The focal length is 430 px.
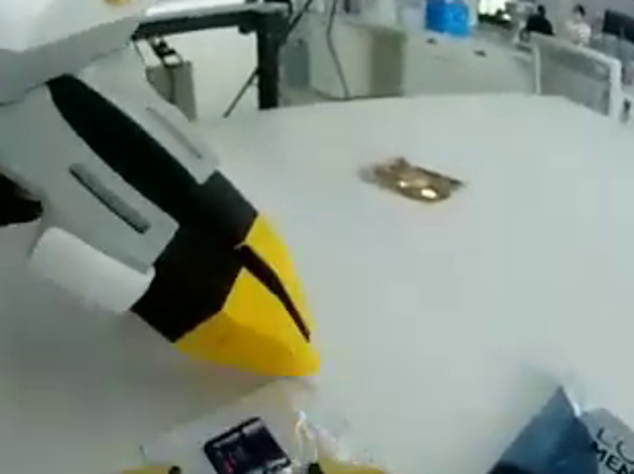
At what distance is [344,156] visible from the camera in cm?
36.0

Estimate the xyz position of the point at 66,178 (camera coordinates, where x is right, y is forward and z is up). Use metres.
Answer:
(-0.063, 0.097, 0.016)

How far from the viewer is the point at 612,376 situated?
15.9cm

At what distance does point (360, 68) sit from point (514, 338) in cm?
341.7

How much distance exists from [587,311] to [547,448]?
103 mm

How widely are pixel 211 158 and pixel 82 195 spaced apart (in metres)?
0.061

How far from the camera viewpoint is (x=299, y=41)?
11.732 ft

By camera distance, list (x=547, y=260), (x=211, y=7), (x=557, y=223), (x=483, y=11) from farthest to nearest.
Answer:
1. (x=483, y=11)
2. (x=211, y=7)
3. (x=557, y=223)
4. (x=547, y=260)

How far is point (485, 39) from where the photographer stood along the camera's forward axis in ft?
8.218

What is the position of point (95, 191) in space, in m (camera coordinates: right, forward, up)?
(-0.059, 0.105, 0.013)

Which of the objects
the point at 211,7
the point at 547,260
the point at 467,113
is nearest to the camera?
the point at 547,260

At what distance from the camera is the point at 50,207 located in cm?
9.2

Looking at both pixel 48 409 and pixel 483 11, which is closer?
pixel 48 409

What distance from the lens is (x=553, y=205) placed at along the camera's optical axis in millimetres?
313

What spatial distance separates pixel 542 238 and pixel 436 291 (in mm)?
113

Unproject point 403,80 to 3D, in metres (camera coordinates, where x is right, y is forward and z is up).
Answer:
(0.630, 2.866, 1.091)

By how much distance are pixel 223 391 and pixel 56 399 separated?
65 millimetres

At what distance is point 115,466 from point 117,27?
138 mm

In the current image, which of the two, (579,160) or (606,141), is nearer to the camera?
(579,160)

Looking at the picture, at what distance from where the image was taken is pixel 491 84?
88.05 inches

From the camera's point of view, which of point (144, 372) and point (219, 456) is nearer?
point (219, 456)

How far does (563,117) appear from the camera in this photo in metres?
0.648

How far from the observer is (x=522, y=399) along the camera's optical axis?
14.9 centimetres
